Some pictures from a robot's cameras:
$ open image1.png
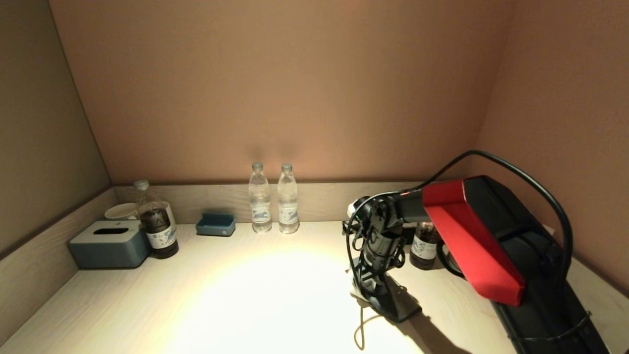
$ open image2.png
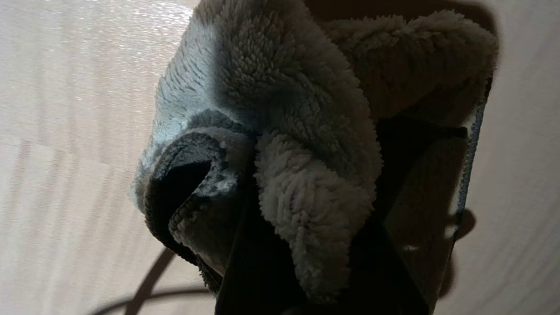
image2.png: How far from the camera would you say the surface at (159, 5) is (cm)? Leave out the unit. 11.5
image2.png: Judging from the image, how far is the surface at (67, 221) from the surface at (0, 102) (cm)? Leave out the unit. 5.5
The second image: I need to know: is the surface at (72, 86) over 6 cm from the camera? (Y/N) Y
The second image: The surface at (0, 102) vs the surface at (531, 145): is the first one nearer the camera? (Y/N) Y
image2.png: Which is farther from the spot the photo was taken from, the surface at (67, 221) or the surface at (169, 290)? surface at (169, 290)
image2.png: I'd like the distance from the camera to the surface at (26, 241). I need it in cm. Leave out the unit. 15.1
